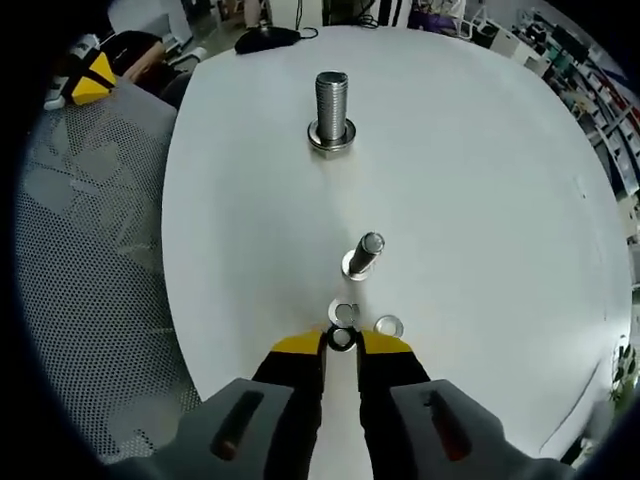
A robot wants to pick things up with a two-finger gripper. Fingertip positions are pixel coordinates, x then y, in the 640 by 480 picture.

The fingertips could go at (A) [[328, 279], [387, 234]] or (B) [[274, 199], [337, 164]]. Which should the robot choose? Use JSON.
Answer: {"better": "A", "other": "misses"}

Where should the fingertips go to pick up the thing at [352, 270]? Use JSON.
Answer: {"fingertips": [[340, 282], [387, 243]]}

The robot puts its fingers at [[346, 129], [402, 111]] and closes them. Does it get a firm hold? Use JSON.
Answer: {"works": false, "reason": "slips"}

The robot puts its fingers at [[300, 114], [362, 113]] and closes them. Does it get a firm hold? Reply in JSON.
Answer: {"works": true}

